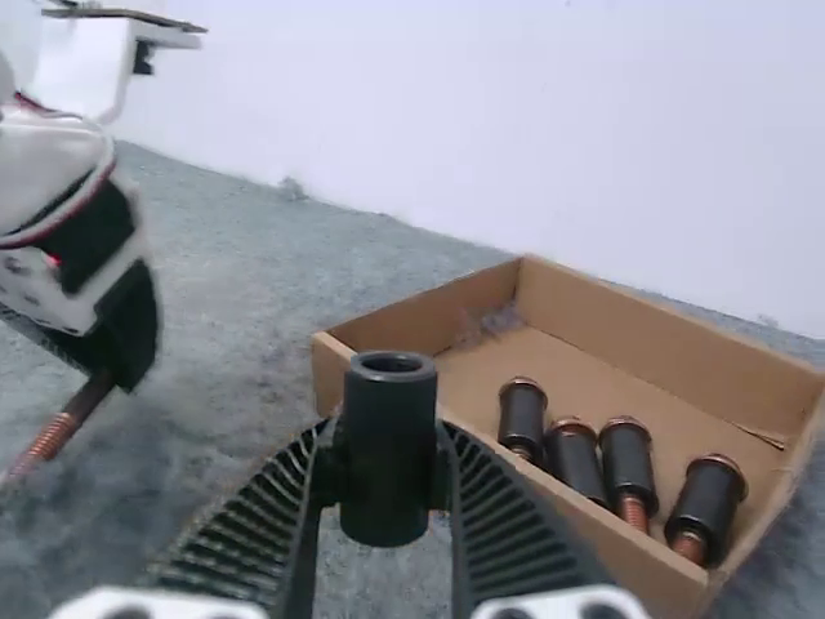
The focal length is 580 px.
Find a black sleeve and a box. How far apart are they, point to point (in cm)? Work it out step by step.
Black sleeve: at (388, 427), depth ≈ 11.3 cm
Box: at (413, 324), depth ≈ 31.1 cm
Offset across the image ≈ 1.5 cm
Depth offset = 31.1 - 11.3 = 19.8 cm
Total distance = √(offset across the image² + depth offset²) = √(1.5² + 19.8²) = 19.9 cm
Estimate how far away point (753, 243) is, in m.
0.406
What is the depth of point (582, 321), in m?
0.333
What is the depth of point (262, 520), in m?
0.091
